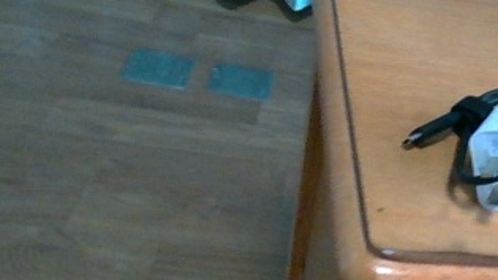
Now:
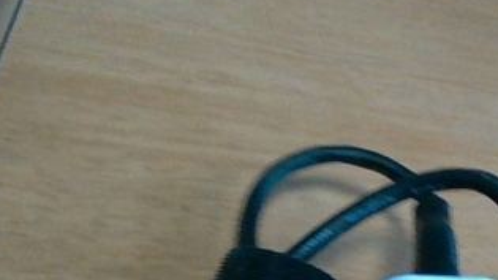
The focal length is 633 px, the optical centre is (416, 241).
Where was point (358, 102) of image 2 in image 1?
[483, 71]
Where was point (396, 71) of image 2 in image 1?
[497, 60]
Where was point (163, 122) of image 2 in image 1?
[407, 77]
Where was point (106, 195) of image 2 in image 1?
[398, 98]
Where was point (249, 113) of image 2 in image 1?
[438, 75]
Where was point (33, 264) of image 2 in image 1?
[384, 115]
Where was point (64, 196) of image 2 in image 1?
[384, 98]
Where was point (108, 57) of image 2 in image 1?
[378, 56]
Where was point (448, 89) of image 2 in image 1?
out of view
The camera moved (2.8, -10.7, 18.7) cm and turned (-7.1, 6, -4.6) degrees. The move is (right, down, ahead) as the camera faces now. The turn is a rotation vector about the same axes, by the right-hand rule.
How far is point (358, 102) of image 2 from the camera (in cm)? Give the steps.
Same point in image 1: (483, 71)
Lens distortion: small
Corrected for the turn = (483, 71) rotated by (7.1, -6, 4.6) degrees = (435, -11)
Disparity in y = -11 - 102 = -113 px
Pixels from centre = -11 - 241 = -252 px
Depth = (focal length * move down - pixels from centre * move ahead) / disparity = (633 * (-10.7) - (-252) * 18.7) / (-113) = (-6773.1 - (-4712.4)) / (-113) = -2060.7 / (-113) = 18.2 cm
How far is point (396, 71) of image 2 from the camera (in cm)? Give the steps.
Same point in image 1: (497, 60)
Lens distortion: small
Corrected for the turn = (497, 60) rotated by (7.1, -6, 4.6) degrees = (450, -21)
Disparity in y = -21 - 71 = -92 px
Pixels from centre = -21 - 241 = -262 px
Depth = (focal length * move down - pixels from centre * move ahead) / disparity = (633 * (-10.7) - (-262) * 18.7) / (-92) = (-6773.1 - (-4899.4)) / (-92) = -1873.7 / (-92) = 20.4 cm
